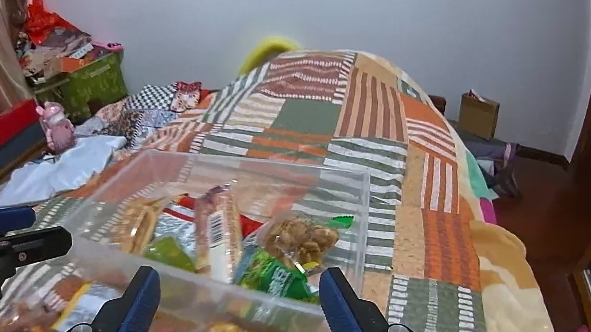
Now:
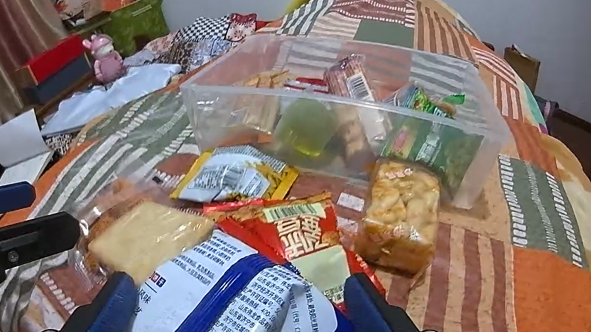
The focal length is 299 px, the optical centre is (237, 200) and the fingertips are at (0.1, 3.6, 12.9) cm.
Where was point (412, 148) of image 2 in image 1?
[246, 312]
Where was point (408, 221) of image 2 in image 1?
out of view
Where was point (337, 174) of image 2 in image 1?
[191, 317]
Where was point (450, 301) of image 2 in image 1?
out of view
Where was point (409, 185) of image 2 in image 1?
out of view
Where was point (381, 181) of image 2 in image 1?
out of view
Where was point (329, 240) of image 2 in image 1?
out of view
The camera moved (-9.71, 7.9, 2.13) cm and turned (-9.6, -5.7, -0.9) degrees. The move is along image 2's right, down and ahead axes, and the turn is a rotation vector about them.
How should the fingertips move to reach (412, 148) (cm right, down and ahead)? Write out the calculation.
In image 1: (246, 312)
Lens distortion: too large to triangulate
Depth ≈ 17.7 cm
Right of the camera ≈ 12.0 cm
Down from the camera ≈ -3.6 cm
Offset = (right, down, depth) − fingertips = (12.0, -3.6, 17.7) − (0.1, 3.6, 12.9) = (11.9, -7.2, 4.8) cm
Would closing now pinch that exact spot? no
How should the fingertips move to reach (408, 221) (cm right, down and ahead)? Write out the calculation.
In image 1: out of view, so can't triangulate
Depth ≈ 14.5 cm
Right of the camera ≈ 9.4 cm
Down from the camera ≈ 1.1 cm
Offset = (right, down, depth) − fingertips = (9.4, 1.1, 14.5) − (0.1, 3.6, 12.9) = (9.3, -2.5, 1.6) cm
Would closing now pinch that exact spot? no
